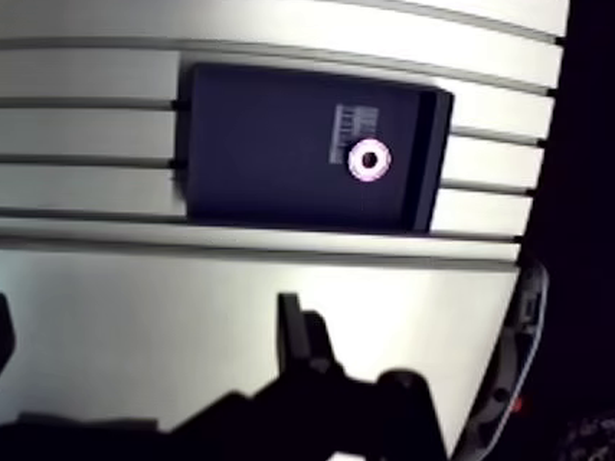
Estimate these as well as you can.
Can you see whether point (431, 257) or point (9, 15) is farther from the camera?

point (431, 257)

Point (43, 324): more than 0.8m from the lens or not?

no

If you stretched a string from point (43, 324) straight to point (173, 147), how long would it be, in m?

0.212m

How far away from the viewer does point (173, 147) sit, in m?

0.442m

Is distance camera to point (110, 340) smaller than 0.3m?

no

